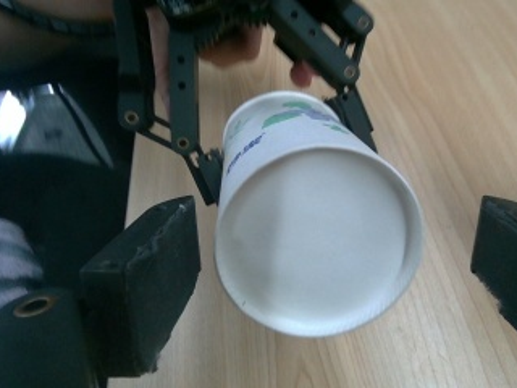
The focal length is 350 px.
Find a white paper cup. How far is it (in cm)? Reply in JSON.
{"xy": [319, 233], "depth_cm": 9.3}
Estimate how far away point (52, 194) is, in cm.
28.9
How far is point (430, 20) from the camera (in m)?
0.339
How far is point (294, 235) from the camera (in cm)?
9.3
